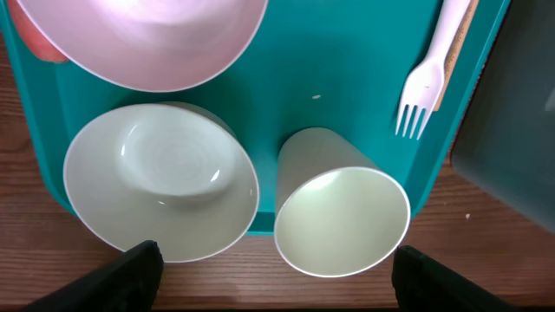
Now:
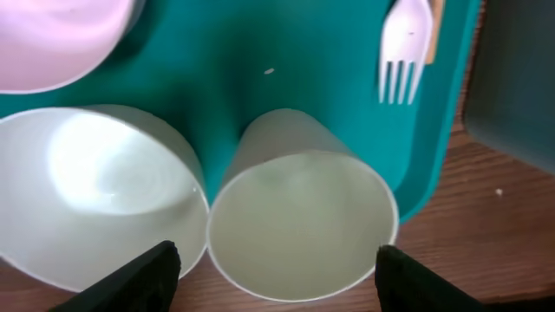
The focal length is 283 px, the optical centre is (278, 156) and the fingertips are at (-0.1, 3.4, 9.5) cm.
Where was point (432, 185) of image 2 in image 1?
[421, 203]
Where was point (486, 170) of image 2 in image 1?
[461, 197]
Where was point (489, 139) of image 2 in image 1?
[469, 174]
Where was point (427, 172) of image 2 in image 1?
[420, 192]
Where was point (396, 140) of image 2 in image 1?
[400, 164]
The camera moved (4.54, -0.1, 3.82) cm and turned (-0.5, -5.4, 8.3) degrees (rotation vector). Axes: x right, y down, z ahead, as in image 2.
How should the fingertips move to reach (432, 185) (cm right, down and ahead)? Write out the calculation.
Same point in image 1: (421, 203)
Lens distortion: small
With the camera's turn undone = (421, 203) rotated by (0.5, 5.4, -8.3) degrees = (462, 179)
Disparity in x = 462 - 432 = 30 px
Pixels from centre = 462 - 278 = 184 px
Depth = (focal length * move right - pixels from centre * move ahead) / disparity = (283 * 4.54 - 184 * 3.82) / 30 = (1284.82 - 702.88) / 30 = 581.94 / 30 = 19.4 cm
Right of the camera = (x - centre x) * depth / focal length = (432 - 278) * 19.4 / 283 = 10.6 cm
Down from the camera = (y - centre y) * depth / focal length = (185 - 156) * 19.4 / 283 = 2.0 cm
Offset = (right, down, depth) - fingertips = (10.6, 2.0, 19.4) - (-0.1, 3.4, 9.5) = (10.7, -1.4, 9.9) cm
Would closing now pinch that exact spot? no
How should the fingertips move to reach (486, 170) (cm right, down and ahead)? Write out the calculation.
Same point in image 1: (461, 197)
Lens distortion: small
With the camera's turn undone = (461, 197) rotated by (0.5, 5.4, -8.3) degrees = (505, 167)
Disparity in x = 505 - 486 = 19 px
Pixels from centre = 505 - 278 = 227 px
Depth = (focal length * move right - pixels from centre * move ahead) / disparity = (283 * 4.54 - 227 * 3.82) / 19 = (1284.82 - 867.14) / 19 = 417.68 / 19 = 22.0 cm
Right of the camera ~ 16.4 cm
Down from the camera ~ 1.1 cm
Offset = (right, down, depth) - fingertips = (16.4, 1.1, 22.0) - (-0.1, 3.4, 9.5) = (16.5, -2.3, 12.5) cm
Would closing now pinch that exact spot? no
